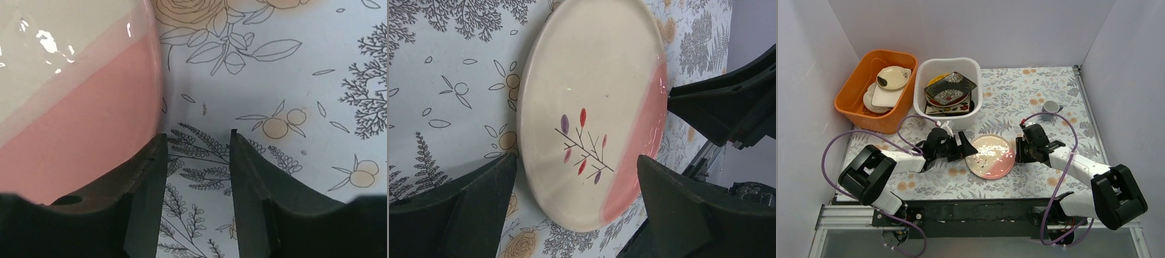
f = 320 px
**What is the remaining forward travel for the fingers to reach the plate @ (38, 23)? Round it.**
around 4 cm

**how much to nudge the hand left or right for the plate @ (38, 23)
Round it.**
left: 8 cm

